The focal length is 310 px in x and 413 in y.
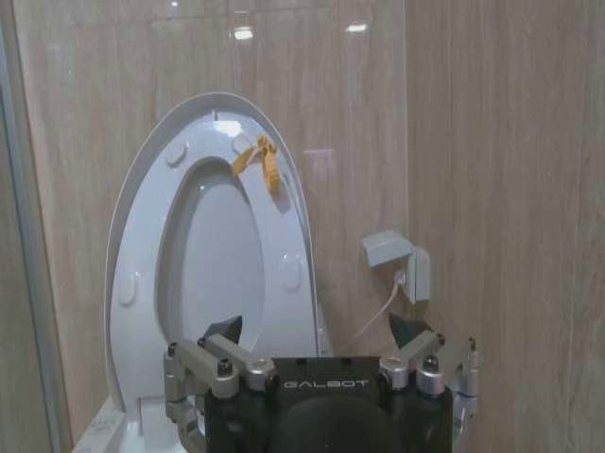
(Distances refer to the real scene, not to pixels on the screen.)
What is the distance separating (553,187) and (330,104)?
1.948ft

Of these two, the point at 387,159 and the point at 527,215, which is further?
the point at 387,159

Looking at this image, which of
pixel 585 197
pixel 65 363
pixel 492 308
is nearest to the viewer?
pixel 585 197

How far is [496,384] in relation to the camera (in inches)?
20.66

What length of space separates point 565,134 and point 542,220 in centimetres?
8.7

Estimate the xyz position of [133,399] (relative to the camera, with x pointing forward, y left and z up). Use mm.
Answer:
(565, 318, -235)

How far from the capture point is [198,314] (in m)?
0.613

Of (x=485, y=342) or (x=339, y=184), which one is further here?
(x=339, y=184)

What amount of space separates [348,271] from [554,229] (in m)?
0.565

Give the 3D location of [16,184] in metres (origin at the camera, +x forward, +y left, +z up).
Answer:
(0.839, 0.794, 0.096)

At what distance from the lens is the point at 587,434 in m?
0.362

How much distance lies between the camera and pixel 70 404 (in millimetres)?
892

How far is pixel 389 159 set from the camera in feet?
2.960

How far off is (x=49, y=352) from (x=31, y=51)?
63.9 cm

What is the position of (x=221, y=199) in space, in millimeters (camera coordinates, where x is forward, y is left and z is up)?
(618, 168, 48)

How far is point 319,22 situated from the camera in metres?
0.856

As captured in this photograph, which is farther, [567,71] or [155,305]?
[155,305]

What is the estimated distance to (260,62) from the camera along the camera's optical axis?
2.819 feet

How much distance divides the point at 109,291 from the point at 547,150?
710 millimetres

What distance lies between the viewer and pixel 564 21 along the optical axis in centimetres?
37.4

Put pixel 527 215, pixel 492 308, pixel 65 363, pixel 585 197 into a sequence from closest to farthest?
pixel 585 197 → pixel 527 215 → pixel 492 308 → pixel 65 363

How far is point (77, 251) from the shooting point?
873mm

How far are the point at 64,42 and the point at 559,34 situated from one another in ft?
3.612
